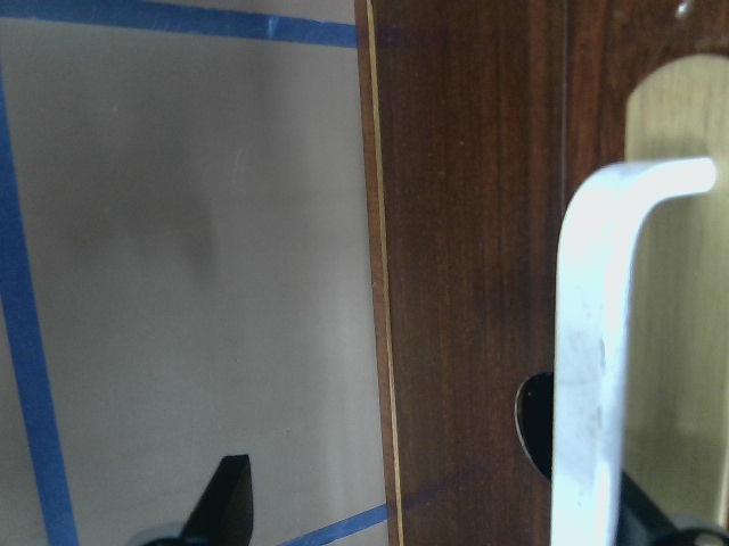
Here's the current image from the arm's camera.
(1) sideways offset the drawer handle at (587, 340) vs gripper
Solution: right 0.033 m
